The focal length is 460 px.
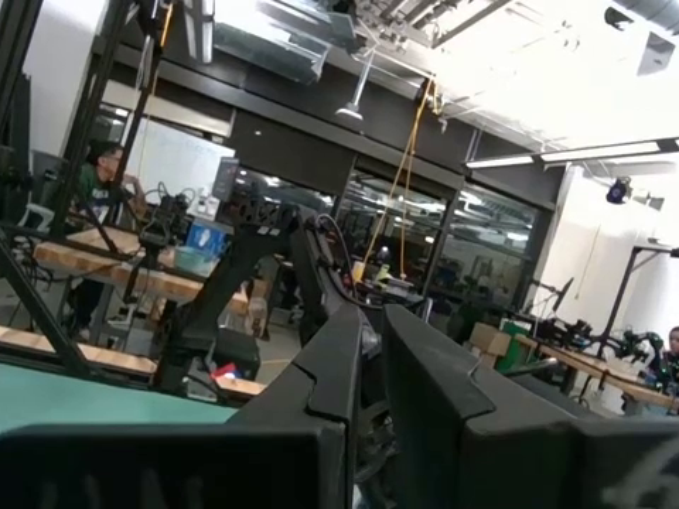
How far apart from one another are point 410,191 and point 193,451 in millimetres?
5029

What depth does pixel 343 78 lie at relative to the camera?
4.788m

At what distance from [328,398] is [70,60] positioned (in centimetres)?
447.1

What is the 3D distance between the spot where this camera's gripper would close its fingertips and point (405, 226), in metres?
4.919

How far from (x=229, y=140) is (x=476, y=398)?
4935 millimetres

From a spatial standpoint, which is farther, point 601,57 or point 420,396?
point 601,57

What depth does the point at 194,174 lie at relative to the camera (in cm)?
452.7

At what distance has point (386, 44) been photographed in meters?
3.613

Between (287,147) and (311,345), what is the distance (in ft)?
15.950

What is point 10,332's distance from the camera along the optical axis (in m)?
0.811

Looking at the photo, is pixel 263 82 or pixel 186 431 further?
pixel 263 82

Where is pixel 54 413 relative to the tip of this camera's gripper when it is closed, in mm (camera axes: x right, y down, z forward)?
(-401, 201, 514)

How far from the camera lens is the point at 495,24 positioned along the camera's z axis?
10.095 ft

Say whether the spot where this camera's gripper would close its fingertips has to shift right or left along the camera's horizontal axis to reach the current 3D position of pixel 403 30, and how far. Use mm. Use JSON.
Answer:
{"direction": "right", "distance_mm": 475}

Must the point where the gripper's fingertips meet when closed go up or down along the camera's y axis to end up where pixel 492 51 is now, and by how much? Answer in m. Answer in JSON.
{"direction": "up", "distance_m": 1.543}

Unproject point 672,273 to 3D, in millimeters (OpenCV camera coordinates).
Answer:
(2621, 150, 3590)

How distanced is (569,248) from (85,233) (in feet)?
14.336

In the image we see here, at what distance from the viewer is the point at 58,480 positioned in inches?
1.36

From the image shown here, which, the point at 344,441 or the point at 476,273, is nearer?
the point at 344,441

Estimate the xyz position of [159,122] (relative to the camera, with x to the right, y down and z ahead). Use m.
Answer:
(-1.827, -1.341, 4.605)

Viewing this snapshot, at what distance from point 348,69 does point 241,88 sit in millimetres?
1125

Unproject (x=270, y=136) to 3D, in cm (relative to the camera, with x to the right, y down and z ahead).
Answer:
(-71.2, -122.6, 474.4)

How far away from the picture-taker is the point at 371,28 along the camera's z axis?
3403 millimetres

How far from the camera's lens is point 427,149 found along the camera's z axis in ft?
16.203

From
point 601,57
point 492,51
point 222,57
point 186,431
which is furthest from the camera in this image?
point 222,57

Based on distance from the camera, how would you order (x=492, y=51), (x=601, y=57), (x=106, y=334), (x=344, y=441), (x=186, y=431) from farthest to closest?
(x=492, y=51) > (x=601, y=57) > (x=106, y=334) > (x=344, y=441) > (x=186, y=431)

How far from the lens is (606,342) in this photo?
3.381m
